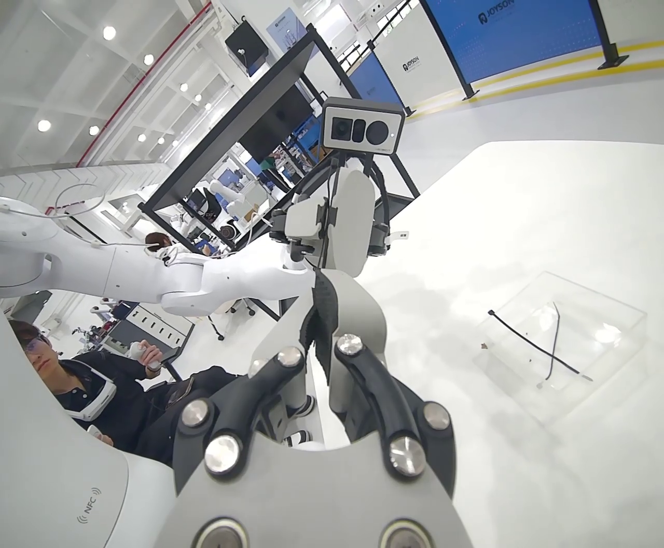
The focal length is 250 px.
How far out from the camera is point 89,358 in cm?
100.1

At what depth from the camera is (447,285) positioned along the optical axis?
0.369 m

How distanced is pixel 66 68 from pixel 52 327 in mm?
3180

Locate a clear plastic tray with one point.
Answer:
(617, 318)

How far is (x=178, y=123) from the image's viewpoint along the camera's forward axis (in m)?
4.478

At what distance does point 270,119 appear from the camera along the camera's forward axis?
2422mm

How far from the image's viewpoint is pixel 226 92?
14.277 ft

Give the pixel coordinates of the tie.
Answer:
(314, 269)

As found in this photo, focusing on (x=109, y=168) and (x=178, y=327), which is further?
(x=109, y=168)

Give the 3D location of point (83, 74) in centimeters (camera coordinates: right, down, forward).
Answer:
(-274.8, -237.0, 263.3)

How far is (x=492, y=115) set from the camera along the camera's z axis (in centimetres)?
182.2

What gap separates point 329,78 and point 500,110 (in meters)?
2.089

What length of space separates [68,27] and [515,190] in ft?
12.902

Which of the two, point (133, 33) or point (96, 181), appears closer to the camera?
point (133, 33)

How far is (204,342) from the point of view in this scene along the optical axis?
100.12 inches

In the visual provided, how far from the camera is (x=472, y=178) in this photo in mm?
498

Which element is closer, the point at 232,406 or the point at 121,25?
the point at 232,406

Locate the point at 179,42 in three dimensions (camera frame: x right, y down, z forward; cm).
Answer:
(-182.5, -304.6, 301.9)

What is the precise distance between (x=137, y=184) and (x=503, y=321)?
5.463m
